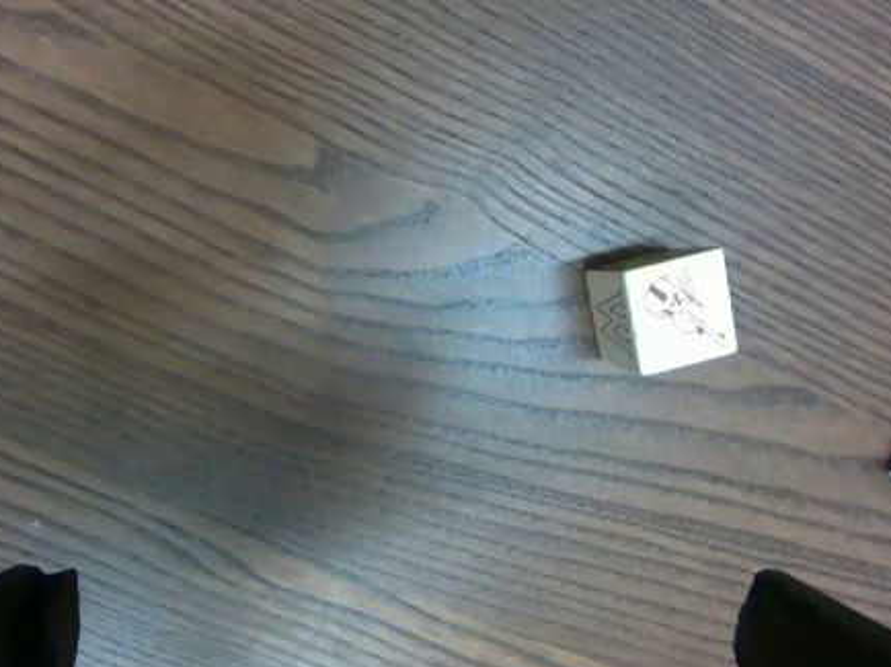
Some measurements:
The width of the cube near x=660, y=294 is 3.8 cm.
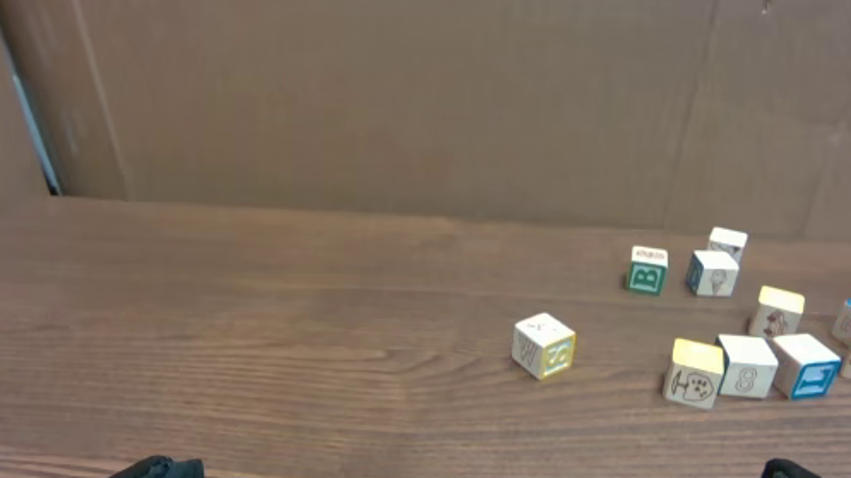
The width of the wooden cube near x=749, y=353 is 3.1 cm.
